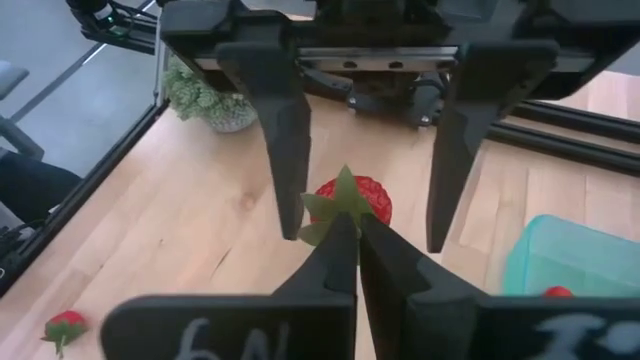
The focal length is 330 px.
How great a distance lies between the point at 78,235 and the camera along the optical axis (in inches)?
16.51

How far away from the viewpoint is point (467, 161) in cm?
12.6

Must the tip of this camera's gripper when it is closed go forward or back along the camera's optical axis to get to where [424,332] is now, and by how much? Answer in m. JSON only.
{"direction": "back", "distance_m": 0.059}

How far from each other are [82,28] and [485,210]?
0.79 metres

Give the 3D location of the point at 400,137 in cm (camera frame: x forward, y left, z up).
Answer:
(46.1, -11.8, 6.0)

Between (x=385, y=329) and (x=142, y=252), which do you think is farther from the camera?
(x=142, y=252)

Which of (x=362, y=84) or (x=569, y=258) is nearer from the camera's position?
(x=362, y=84)

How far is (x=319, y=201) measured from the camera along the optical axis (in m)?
0.12

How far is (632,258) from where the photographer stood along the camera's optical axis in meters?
0.35

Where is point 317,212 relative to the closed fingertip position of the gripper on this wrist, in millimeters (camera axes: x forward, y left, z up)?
(16, 10, 6)

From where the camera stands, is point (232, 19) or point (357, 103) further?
point (357, 103)

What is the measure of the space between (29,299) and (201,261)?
20.6 cm

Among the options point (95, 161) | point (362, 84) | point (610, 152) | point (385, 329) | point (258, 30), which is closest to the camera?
point (385, 329)

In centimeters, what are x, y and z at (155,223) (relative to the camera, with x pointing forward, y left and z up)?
(41.9, 21.0, -5.7)

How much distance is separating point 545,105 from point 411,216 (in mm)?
260

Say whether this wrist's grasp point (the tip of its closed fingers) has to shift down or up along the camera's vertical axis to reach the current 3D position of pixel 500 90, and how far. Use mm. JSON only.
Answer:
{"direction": "up", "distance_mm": 51}

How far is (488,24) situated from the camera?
125 mm

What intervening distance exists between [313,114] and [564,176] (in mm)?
346

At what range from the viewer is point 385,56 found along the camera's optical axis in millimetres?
135

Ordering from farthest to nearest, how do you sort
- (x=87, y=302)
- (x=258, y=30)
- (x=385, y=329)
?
(x=87, y=302) > (x=258, y=30) > (x=385, y=329)

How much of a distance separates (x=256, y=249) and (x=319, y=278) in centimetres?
34.2

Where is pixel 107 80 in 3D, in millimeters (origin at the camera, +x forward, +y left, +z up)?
(1738, 1134, 537)

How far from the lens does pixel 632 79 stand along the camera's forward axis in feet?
1.56

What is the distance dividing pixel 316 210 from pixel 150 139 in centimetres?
45.8

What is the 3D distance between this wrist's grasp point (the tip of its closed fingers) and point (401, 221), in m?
0.30

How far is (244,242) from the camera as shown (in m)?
0.40

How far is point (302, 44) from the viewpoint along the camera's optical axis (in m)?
0.14
